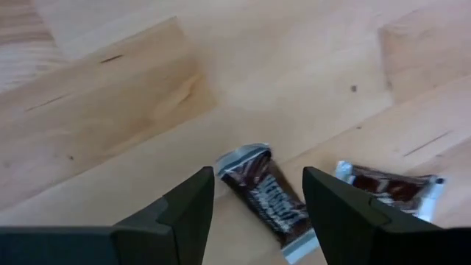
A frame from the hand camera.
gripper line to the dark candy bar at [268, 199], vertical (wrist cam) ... down 0.02 meters
